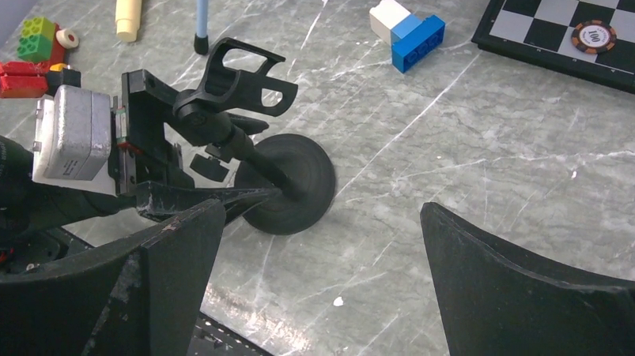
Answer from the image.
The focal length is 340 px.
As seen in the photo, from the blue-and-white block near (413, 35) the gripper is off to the left.
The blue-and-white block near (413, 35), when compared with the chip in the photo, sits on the left.
